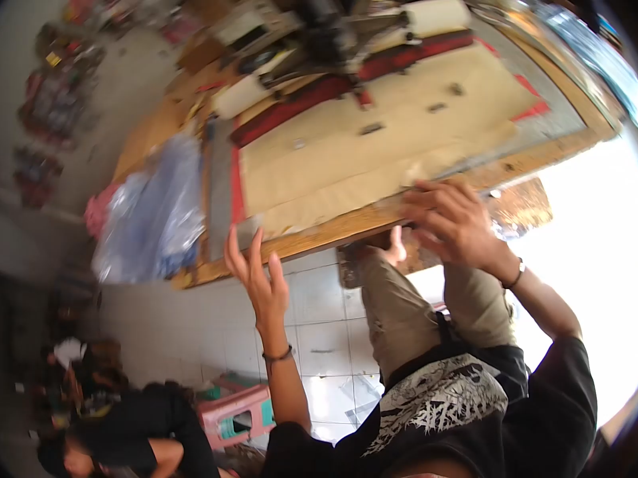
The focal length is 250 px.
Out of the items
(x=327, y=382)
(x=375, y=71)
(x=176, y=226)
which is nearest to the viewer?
(x=375, y=71)

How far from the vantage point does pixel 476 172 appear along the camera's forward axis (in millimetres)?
271

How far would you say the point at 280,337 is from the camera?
1.276ft

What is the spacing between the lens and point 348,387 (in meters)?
1.140

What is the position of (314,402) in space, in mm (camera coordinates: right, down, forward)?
(-7, 945, 1190)

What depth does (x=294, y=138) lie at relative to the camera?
0.409 metres

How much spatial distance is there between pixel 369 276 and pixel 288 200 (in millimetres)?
361

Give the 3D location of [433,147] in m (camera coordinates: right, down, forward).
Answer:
(0.166, -0.128, 0.305)

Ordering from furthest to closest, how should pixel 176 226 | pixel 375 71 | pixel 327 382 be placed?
pixel 327 382, pixel 176 226, pixel 375 71

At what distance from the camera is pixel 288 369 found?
1.277 ft

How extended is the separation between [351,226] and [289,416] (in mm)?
375

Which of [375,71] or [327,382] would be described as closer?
[375,71]

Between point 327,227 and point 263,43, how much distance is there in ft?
1.584

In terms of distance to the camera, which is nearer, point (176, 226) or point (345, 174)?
point (345, 174)

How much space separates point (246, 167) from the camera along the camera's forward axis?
1.499 ft

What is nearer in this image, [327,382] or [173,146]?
[173,146]

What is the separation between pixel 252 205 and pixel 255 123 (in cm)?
15.2

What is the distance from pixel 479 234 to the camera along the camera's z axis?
0.258 metres

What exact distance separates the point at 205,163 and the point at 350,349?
1096 millimetres

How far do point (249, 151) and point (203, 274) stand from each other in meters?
0.267

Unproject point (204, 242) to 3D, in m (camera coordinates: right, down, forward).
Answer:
(-0.239, 0.009, 0.474)

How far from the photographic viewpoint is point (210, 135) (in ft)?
1.809

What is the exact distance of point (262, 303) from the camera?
373 mm
